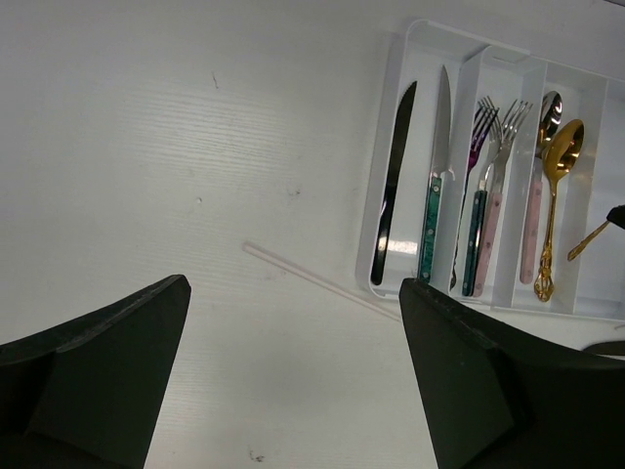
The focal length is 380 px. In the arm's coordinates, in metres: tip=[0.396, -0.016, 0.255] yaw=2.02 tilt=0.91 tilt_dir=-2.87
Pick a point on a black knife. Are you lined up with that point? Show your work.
Black knife: pixel (404, 111)
Spot straight below the gripper: (250, 259)
Offset right in the picture ≈ 0.157 m
Offset up in the picture ≈ 0.154 m
Picture right, in the arm's axes = (cos(yaw), sin(yaw)) = (cos(2.02), sin(2.02)) = (-0.434, 0.901)
Picture up, in the arm's axes = (-sin(yaw), cos(yaw)) = (-0.901, -0.434)
Move = offset right · picture right + offset up · picture up = 0.157 · (-0.434, 0.901) + 0.154 · (-0.901, -0.434) = (-0.207, 0.075) m
Target = tip + move = (0.396, -0.016) + (-0.207, 0.075) = (0.189, 0.059) m
Length of the move = √((-0.207)² + 0.075²) = 0.220 m
Lined up (within 0.02 m)? 0.220 ≥ 0.02, so no
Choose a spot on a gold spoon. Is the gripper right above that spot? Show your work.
Gold spoon: pixel (561, 155)
Spot straight below the gripper: (250, 259)
Offset right in the picture ≈ 0.334 m
Offset up in the picture ≈ 0.114 m
Picture right, in the arm's axes = (cos(yaw), sin(yaw)) = (cos(2.02), sin(2.02)) = (-0.434, 0.901)
Picture up, in the arm's axes = (-sin(yaw), cos(yaw)) = (-0.901, -0.434)
Move = offset right · picture right + offset up · picture up = 0.334 · (-0.434, 0.901) + 0.114 · (-0.901, -0.434) = (-0.248, 0.251) m
Target = tip + move = (0.396, -0.016) + (-0.248, 0.251) = (0.148, 0.235) m
Length of the move = √((-0.248)² + 0.251²) = 0.353 m
Lined up (within 0.02 m)? 0.353 ≥ 0.02, so no
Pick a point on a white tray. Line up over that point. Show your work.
White tray: pixel (502, 72)
Spot straight below the gripper: (250, 259)
Offset right in the picture ≈ 0.268 m
Offset up in the picture ≈ 0.204 m
Picture right, in the arm's axes = (cos(yaw), sin(yaw)) = (cos(2.02), sin(2.02)) = (-0.434, 0.901)
Picture up, in the arm's axes = (-sin(yaw), cos(yaw)) = (-0.901, -0.434)
Move = offset right · picture right + offset up · picture up = 0.268 · (-0.434, 0.901) + 0.204 · (-0.901, -0.434) = (-0.300, 0.153) m
Target = tip + move = (0.396, -0.016) + (-0.300, 0.153) = (0.096, 0.137) m
Length of the move = √((-0.300)² + 0.153²) = 0.337 m
Lined up before the move (within 0.02 m)? 0.337 ≥ 0.02, so no
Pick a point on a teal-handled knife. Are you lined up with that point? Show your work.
Teal-handled knife: pixel (443, 106)
Spot straight below the gripper: (250, 259)
Offset right in the picture ≈ 0.202 m
Offset up in the picture ≈ 0.163 m
Picture right, in the arm's axes = (cos(yaw), sin(yaw)) = (cos(2.02), sin(2.02)) = (-0.434, 0.901)
Picture up, in the arm's axes = (-sin(yaw), cos(yaw)) = (-0.901, -0.434)
Move = offset right · picture right + offset up · picture up = 0.202 · (-0.434, 0.901) + 0.163 · (-0.901, -0.434) = (-0.235, 0.111) m
Target = tip + move = (0.396, -0.016) + (-0.235, 0.111) = (0.161, 0.095) m
Length of the move = √((-0.235)² + 0.111²) = 0.260 m
Lined up (within 0.02 m)? 0.260 ≥ 0.02, so no
